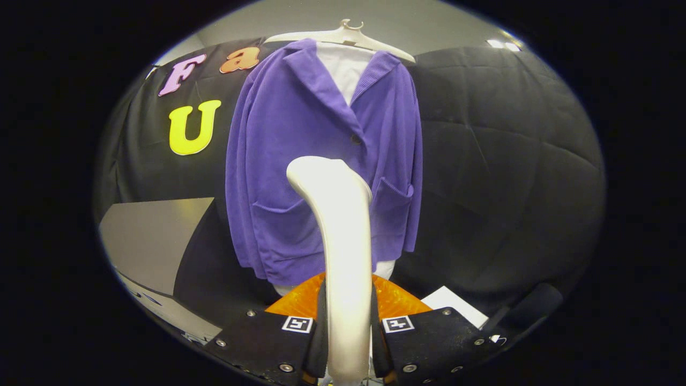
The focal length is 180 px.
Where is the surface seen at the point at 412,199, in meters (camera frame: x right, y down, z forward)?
(0.151, -0.003, 0.385)

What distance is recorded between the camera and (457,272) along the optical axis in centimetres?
62.6

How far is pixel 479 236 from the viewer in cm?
53.8

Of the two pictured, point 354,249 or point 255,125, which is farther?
point 255,125

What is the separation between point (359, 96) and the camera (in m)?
0.26

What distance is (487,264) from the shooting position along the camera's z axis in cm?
49.7

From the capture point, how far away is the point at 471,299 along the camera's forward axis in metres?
0.53

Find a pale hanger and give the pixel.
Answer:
(343, 36)

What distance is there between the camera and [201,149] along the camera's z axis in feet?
1.94

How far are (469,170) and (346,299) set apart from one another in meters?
0.70

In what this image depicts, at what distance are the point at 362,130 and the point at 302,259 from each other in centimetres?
33.2

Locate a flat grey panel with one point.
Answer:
(155, 236)

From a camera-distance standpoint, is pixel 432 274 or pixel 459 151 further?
pixel 432 274

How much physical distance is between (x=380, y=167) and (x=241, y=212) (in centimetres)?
27.8

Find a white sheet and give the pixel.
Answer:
(453, 303)

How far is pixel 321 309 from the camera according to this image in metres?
0.08

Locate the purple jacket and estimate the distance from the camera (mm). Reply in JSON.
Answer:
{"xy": [278, 136], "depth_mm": 254}

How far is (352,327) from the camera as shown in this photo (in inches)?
3.20

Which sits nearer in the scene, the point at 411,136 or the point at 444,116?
the point at 411,136

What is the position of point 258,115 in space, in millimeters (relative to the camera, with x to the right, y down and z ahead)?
(-147, -159, 230)

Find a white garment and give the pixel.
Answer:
(343, 67)

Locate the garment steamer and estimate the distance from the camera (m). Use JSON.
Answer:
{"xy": [341, 252], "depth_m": 0.113}

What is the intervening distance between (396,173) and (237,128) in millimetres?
323
